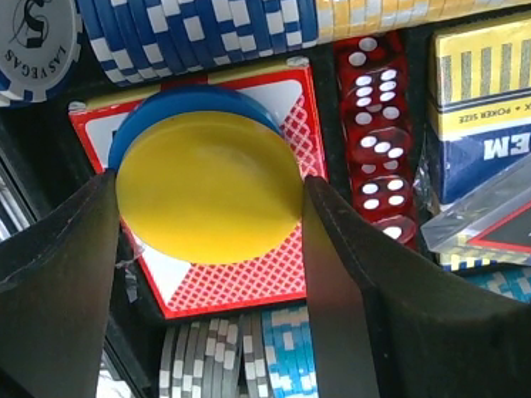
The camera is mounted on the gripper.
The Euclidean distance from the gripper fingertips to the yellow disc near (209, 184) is 8 millimetres.
